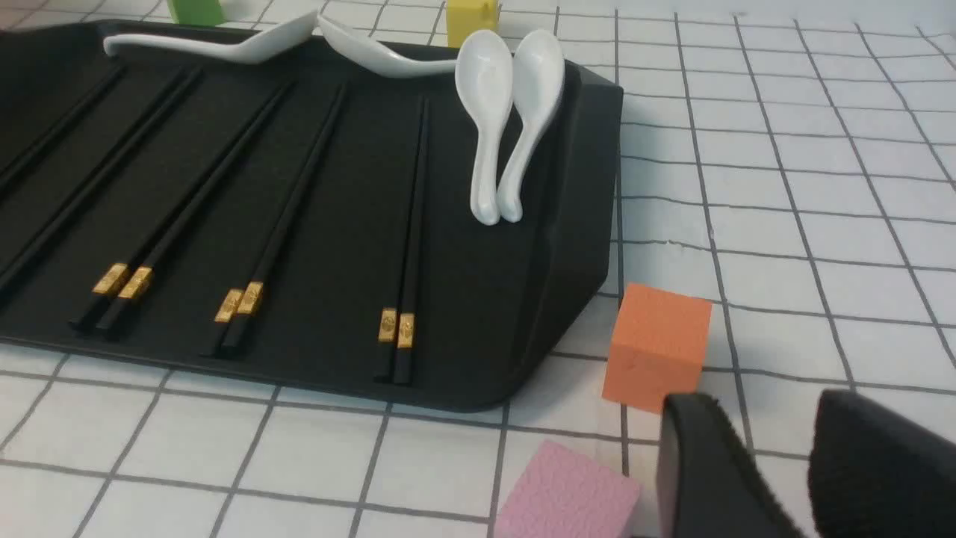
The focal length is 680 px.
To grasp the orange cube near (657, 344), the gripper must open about 3.6 centimetres.
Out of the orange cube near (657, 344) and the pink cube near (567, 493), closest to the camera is the pink cube.
